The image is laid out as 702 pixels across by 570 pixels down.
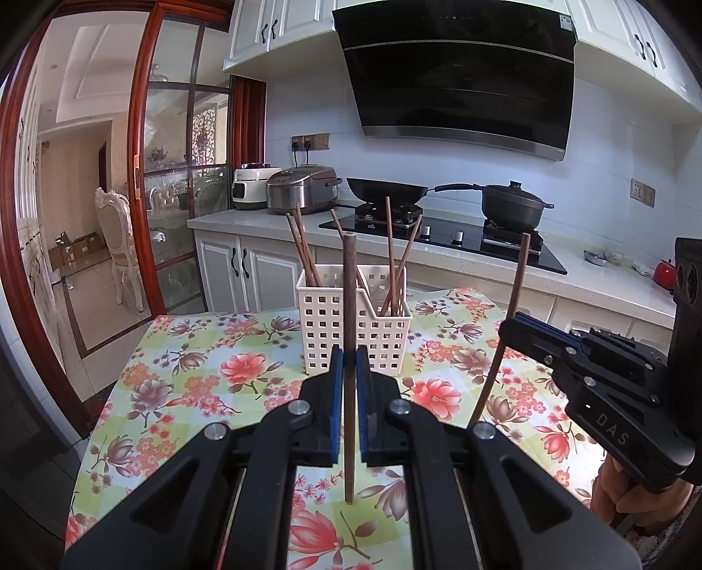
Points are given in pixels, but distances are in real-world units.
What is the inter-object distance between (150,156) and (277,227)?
87.7cm

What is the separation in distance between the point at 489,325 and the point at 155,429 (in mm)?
626

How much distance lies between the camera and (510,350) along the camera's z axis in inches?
17.42

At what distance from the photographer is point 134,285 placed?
1.807 meters

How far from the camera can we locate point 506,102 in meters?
0.705

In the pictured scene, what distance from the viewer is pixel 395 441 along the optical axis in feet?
0.223

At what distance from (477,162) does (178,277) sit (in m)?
1.661

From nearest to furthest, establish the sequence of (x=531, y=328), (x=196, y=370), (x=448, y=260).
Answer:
(x=531, y=328) → (x=196, y=370) → (x=448, y=260)

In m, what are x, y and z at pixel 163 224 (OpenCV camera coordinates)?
(-0.995, -0.343, 1.170)

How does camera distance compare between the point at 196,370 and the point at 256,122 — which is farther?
the point at 256,122

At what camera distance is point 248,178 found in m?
1.233

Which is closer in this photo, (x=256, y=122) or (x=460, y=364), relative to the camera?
(x=460, y=364)

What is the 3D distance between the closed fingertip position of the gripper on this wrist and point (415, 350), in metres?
0.349

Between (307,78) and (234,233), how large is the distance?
101.3 centimetres

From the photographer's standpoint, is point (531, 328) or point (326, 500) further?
point (326, 500)

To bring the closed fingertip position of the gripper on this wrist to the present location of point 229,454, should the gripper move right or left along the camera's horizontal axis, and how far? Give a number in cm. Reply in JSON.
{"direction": "left", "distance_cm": 3.3}

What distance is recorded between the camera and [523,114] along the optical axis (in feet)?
2.310

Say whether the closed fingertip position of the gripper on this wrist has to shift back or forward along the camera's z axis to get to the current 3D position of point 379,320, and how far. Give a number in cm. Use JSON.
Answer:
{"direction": "forward", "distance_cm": 21.4}

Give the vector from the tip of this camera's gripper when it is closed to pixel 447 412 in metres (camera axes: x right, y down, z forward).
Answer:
(0.131, 0.133, 0.192)

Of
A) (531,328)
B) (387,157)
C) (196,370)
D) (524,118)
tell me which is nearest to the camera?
(531,328)

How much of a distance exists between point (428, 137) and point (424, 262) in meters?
0.673

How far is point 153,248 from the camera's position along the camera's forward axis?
1141mm

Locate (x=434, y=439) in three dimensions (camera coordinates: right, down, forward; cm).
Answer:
(2.3, 4.1, 6.3)

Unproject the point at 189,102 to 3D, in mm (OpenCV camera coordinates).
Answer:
(-888, -1028, 1036)

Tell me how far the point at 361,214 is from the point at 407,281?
1.158ft

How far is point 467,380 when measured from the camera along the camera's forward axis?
1.239 ft

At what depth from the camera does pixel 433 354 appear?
0.440 m
